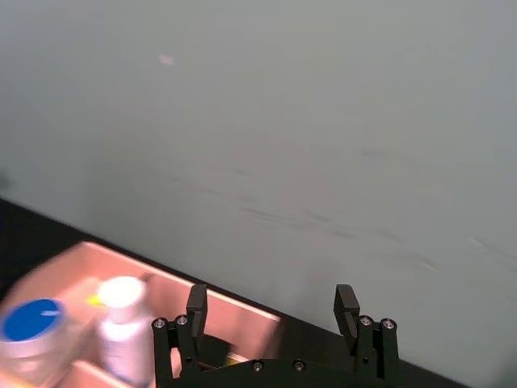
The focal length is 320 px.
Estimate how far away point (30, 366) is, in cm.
29.8
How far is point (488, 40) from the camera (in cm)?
30.9
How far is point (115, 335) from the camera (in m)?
0.272
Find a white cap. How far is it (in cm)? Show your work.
Pixel: (123, 294)
Endpoints: (116, 277), (134, 316)
Size in pixels = sqrt((134 - 116)^2 + (316 - 277)^2) = 43 px
True size ≈ 3.9 cm
Depth = focal length * true size / size in pixels = 320 * 3.9 / 43 = 29.0 cm
